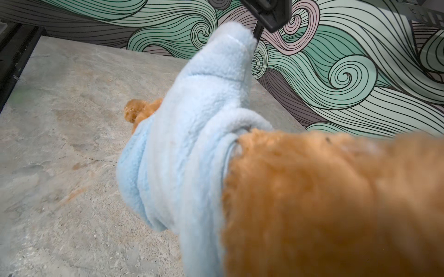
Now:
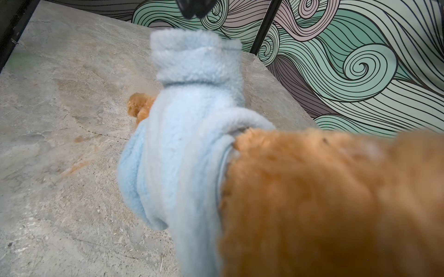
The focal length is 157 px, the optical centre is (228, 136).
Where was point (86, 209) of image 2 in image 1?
[83, 235]
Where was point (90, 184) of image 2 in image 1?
[87, 209]
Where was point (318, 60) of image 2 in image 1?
[305, 72]
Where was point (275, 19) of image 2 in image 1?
[263, 35]
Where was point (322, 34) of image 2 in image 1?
[307, 47]
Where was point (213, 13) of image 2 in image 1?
[203, 35]
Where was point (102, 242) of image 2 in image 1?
[99, 267]
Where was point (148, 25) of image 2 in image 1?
[142, 50]
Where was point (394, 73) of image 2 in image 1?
[375, 80]
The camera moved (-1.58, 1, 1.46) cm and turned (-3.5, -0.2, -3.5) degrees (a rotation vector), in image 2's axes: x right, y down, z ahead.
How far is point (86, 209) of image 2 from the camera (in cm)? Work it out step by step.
Same point in image 1: (83, 235)
Lens distortion: small, but non-square pixels can throw off triangulation
Estimated depth ≈ 17.6 cm
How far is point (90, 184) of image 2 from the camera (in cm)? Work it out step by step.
Same point in image 1: (87, 209)
Lens distortion: small
Without the rotation = (87, 209) rotated by (3.5, 0.2, 3.5) degrees = (88, 189)
Disparity in y = 189 - 184 = 5 px, too small to triangulate
Estimated depth ≈ 19.2 cm
